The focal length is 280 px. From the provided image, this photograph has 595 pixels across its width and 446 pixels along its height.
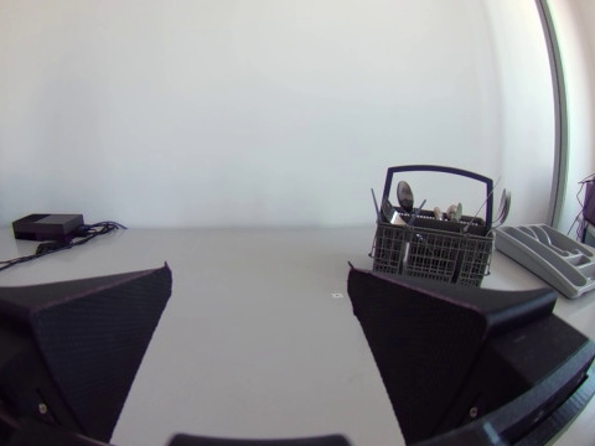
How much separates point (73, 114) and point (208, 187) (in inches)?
20.14

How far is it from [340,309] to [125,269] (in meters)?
0.420

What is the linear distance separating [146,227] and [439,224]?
770 mm

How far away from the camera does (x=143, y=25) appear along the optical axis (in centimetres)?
57.9

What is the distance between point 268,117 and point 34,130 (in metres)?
0.810

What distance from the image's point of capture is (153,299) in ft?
0.276

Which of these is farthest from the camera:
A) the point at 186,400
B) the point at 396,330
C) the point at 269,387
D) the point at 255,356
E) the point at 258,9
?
the point at 258,9

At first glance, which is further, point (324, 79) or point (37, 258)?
point (324, 79)

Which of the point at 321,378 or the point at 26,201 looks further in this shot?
the point at 26,201

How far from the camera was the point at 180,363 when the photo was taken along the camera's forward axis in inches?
11.21

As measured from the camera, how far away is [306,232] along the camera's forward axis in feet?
2.584

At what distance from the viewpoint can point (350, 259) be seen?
2.007ft

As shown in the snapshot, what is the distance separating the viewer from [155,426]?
19.0cm

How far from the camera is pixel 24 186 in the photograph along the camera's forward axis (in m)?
0.637

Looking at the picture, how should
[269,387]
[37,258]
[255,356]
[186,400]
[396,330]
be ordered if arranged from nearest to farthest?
[396,330] < [186,400] < [269,387] < [255,356] < [37,258]

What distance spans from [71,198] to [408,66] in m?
1.171

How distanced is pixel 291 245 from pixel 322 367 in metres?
0.398

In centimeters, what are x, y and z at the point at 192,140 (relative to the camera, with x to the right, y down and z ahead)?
(-28.6, -22.7, 71.3)

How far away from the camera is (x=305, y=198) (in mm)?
814

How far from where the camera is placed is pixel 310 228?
820 mm

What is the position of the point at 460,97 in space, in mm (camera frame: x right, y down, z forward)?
(591, -420, 799)

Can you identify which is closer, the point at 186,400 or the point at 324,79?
the point at 186,400

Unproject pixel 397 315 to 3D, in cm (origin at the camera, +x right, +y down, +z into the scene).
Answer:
(3.0, 2.8, 7.8)
